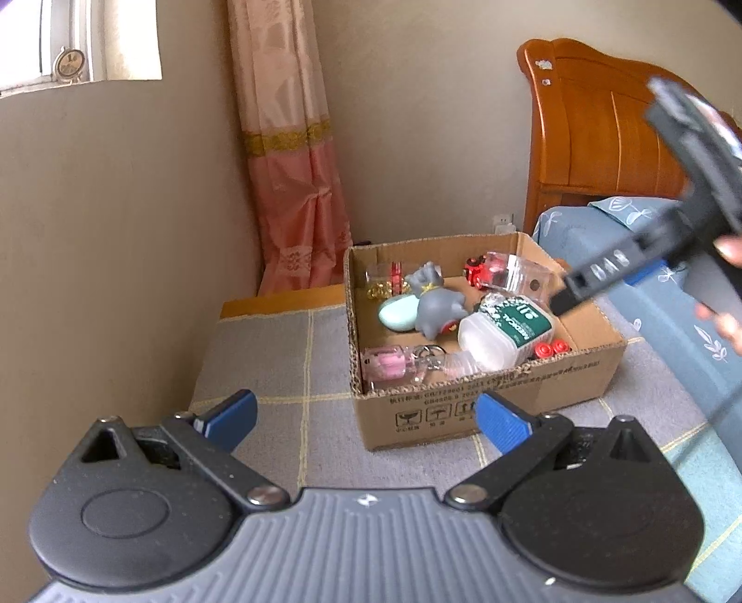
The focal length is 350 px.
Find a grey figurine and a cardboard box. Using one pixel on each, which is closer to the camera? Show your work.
Grey figurine: pixel (441, 308), depth ≈ 34.2 cm
Cardboard box: pixel (406, 415), depth ≈ 25.6 cm
Comparison: 25.6 < 34.2
Closer to the camera: cardboard box
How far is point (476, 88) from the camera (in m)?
0.97
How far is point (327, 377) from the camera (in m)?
0.36
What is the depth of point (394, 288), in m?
0.41
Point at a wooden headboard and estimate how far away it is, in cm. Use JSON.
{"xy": [593, 145], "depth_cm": 91.0}
